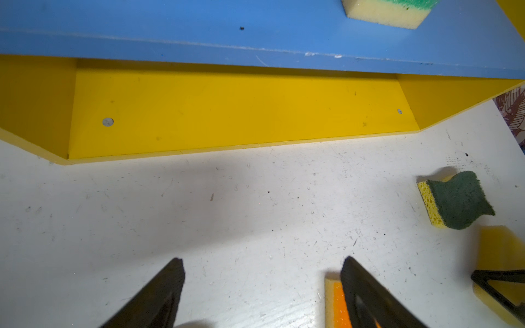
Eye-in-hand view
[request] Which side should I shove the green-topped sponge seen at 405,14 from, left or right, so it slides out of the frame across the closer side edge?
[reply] left
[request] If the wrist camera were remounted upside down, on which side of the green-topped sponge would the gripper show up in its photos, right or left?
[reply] right
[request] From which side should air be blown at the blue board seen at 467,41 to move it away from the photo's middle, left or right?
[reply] left
